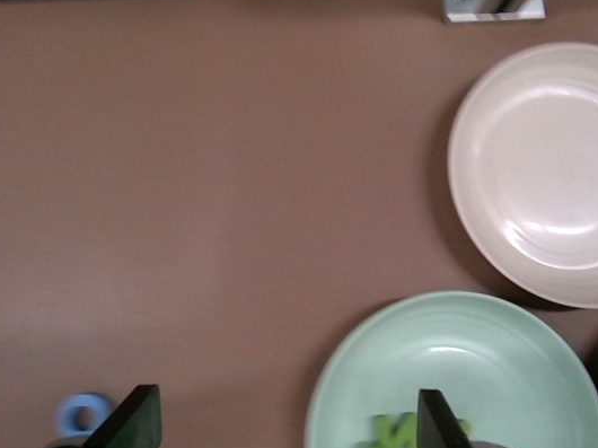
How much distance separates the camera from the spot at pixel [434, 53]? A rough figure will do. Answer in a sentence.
I'd estimate 344 mm.
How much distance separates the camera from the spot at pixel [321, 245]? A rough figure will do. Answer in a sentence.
I'd estimate 315 mm.
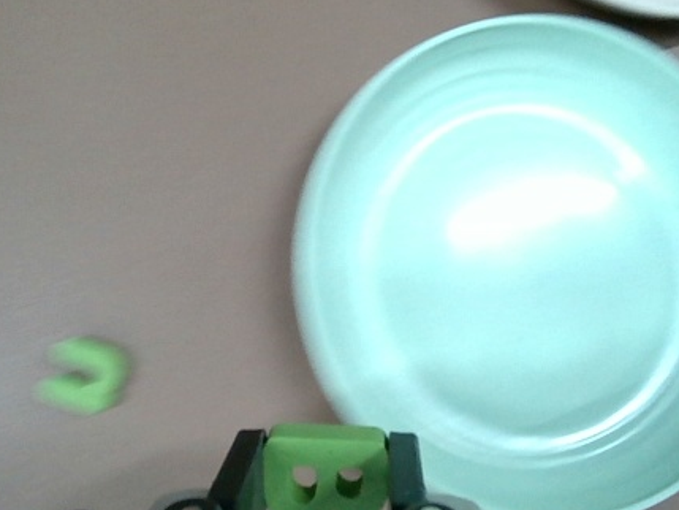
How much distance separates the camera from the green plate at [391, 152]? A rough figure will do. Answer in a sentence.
I'd estimate 247 mm.
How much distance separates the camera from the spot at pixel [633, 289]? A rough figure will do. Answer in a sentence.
I'd estimate 258 mm.
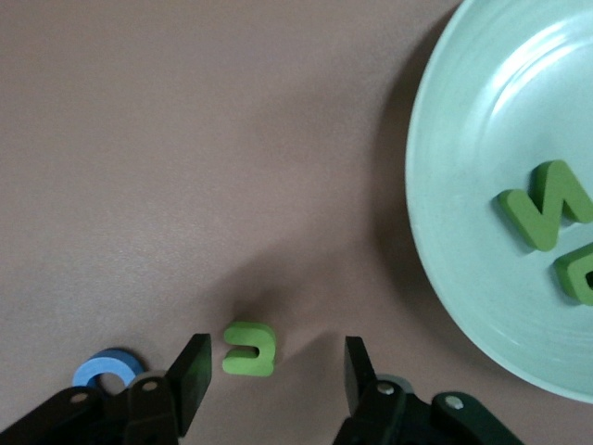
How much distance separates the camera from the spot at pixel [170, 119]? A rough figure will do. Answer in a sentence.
I'd estimate 163 mm.
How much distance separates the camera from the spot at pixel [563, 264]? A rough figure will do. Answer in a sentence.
I'd estimate 159 mm.
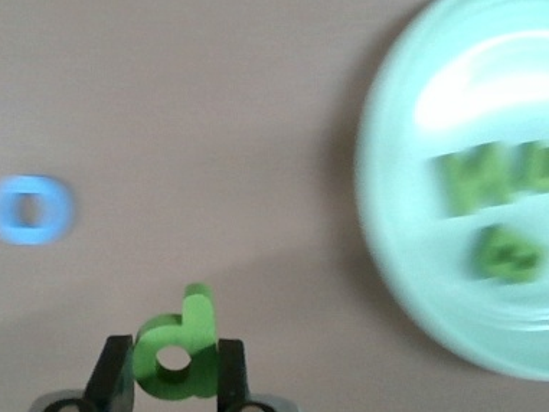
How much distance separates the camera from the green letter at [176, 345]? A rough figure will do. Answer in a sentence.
I'd estimate 153 mm.
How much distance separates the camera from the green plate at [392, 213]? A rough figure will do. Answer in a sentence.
I'd estimate 289 mm.
